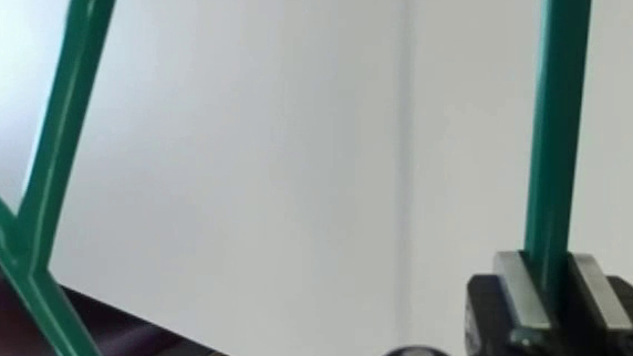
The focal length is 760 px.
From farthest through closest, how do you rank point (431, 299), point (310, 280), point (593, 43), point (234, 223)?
1. point (234, 223)
2. point (310, 280)
3. point (431, 299)
4. point (593, 43)

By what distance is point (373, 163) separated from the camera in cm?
63.1

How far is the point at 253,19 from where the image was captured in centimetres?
70.4

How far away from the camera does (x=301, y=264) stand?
28.28 inches

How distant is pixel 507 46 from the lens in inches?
20.54

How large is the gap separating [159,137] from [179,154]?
37 millimetres

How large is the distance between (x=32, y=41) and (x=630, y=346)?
99.4 cm

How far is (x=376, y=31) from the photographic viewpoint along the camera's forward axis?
1.981ft

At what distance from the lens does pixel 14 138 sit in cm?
109.4

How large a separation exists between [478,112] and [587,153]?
9.0 cm

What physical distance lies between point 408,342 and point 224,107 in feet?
0.964

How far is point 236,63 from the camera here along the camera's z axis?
0.733 m

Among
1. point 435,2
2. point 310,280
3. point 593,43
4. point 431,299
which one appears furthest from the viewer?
point 310,280

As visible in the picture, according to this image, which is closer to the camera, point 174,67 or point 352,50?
point 352,50

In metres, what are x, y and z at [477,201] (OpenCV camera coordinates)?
(0.122, 0.018, 0.562)

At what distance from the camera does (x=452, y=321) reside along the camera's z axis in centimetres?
60.0

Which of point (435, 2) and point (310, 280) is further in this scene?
point (310, 280)

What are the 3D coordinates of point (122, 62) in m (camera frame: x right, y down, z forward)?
(-0.211, -0.127, 0.872)

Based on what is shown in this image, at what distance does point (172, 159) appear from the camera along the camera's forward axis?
0.836m

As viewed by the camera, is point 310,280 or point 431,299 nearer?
point 431,299

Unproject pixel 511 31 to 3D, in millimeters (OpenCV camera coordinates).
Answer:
(136, -102, 518)

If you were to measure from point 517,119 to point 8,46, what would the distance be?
767 millimetres

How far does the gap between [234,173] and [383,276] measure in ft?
0.666
